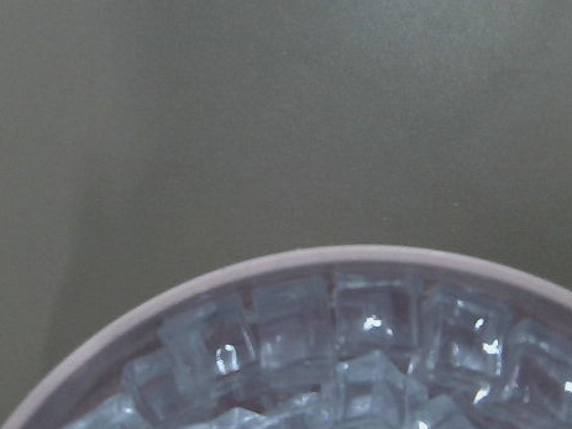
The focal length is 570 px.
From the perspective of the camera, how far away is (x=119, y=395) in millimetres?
151

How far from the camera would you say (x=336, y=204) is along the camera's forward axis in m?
0.226

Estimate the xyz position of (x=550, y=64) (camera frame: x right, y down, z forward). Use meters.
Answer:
(0.104, -0.059, 0.225)

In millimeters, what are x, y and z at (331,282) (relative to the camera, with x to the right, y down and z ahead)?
(11, 16, 136)

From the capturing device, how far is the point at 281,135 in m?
0.226

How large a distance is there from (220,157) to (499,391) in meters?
0.130

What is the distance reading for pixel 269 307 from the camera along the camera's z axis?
0.466ft

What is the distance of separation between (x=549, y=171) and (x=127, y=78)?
17.0cm

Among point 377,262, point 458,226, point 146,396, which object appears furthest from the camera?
point 458,226

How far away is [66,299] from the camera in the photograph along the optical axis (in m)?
0.224

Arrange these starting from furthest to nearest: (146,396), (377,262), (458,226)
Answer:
(458,226) → (146,396) → (377,262)

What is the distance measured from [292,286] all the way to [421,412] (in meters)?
0.055

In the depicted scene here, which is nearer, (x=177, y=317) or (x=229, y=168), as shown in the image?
(x=177, y=317)

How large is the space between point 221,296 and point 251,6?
0.460 feet

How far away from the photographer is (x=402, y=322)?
0.148 meters

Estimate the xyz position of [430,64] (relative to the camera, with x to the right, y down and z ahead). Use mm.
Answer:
(57, -59, 226)

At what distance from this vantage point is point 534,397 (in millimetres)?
150

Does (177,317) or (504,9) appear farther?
(504,9)

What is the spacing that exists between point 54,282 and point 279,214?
9.3cm

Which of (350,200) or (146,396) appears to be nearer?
(146,396)

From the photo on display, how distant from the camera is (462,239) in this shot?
0.733 feet

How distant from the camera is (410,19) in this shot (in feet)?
0.746

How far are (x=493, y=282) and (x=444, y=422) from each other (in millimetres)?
51
